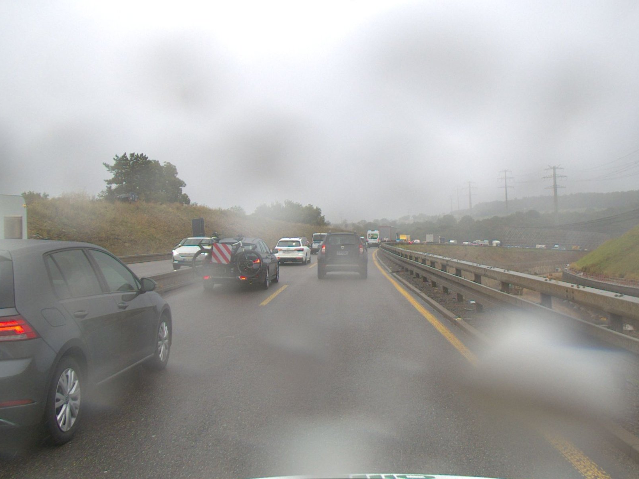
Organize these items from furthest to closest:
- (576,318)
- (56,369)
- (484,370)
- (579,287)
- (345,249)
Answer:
(345,249) → (484,370) → (579,287) → (576,318) → (56,369)

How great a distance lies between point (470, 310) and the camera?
1207cm

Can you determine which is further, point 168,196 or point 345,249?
point 345,249

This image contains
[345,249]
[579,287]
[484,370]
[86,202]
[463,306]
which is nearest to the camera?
[579,287]

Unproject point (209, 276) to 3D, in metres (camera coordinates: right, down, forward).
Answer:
(-2.80, 0.89, 16.63)

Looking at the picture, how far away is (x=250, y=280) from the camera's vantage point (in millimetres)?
17158

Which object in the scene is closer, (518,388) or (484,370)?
(518,388)

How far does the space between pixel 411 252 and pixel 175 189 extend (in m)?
9.77

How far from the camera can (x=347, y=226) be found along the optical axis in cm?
2237

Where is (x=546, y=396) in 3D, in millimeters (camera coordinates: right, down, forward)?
(2098, 1384, 5875)

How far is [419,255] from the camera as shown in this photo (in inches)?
816

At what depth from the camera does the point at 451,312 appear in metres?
11.8

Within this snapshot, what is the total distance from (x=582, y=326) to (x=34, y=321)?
464cm

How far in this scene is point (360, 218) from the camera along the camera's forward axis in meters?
22.3

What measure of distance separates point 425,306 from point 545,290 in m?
5.98

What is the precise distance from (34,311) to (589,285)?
17.7ft

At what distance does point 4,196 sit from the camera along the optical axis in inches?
681

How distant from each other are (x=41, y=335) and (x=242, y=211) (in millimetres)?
12434

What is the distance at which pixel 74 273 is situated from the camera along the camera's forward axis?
17.7 feet

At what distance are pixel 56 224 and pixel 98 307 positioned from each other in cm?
4793

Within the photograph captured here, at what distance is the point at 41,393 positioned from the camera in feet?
14.1

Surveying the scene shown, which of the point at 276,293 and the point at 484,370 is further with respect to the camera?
the point at 276,293

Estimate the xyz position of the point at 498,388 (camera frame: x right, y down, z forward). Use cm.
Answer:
(177, 141, 634)
